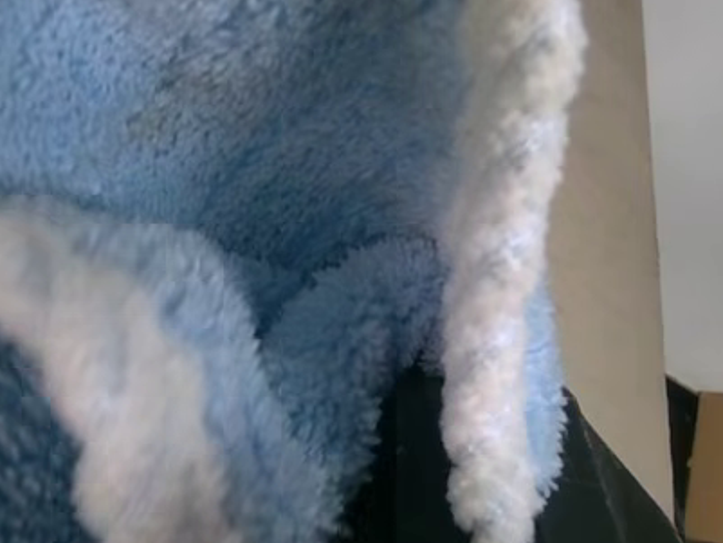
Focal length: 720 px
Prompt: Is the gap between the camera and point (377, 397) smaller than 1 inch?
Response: no

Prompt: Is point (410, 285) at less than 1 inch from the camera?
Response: no

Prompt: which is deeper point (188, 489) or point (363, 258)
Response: point (363, 258)

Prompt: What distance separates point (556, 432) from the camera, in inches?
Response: 2.6 inches

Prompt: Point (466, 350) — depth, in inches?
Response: 2.4 inches

